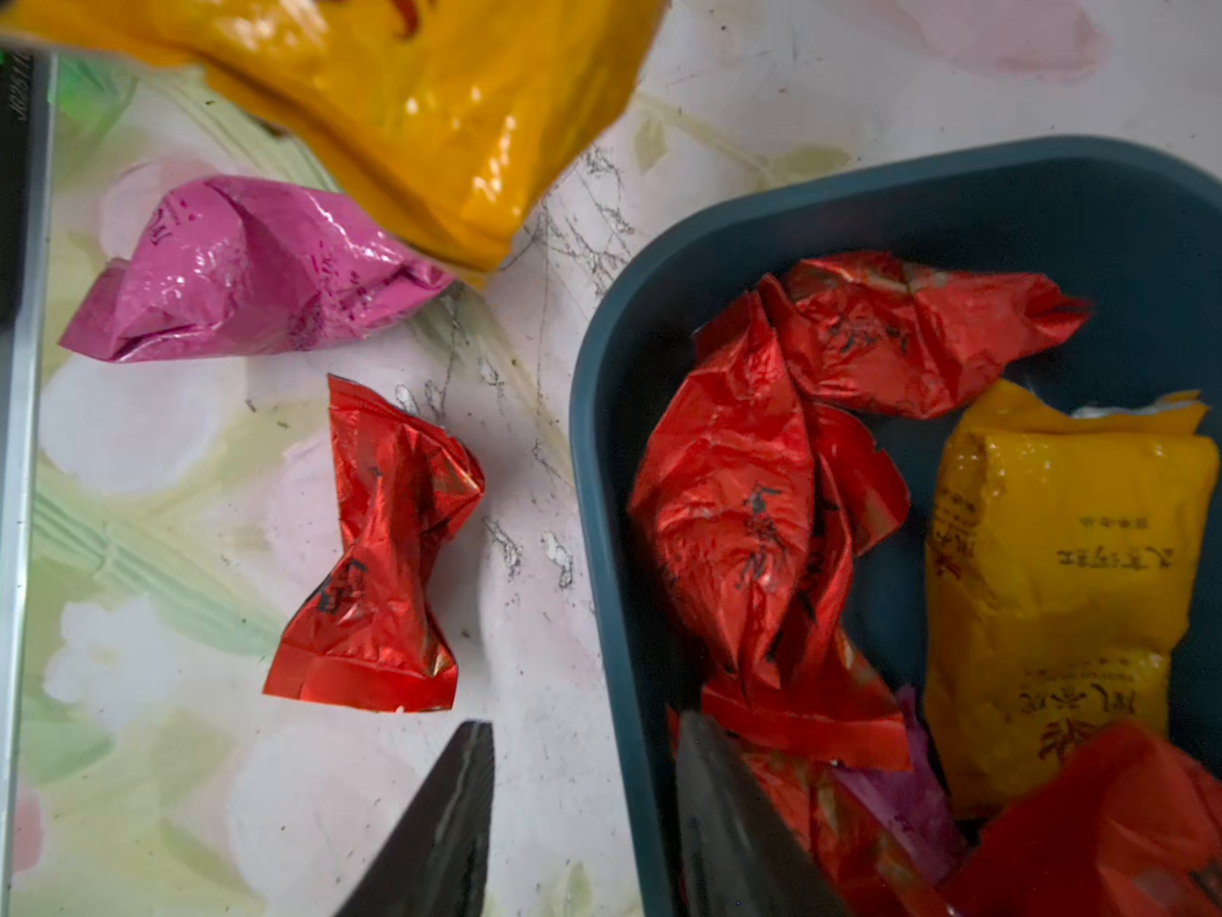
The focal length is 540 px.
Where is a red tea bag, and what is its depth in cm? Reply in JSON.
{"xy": [360, 646], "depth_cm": 16.2}
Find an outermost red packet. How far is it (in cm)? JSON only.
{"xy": [1128, 846], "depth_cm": 10.4}
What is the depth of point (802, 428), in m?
0.136
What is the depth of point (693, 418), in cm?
13.9
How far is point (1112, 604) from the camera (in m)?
0.132
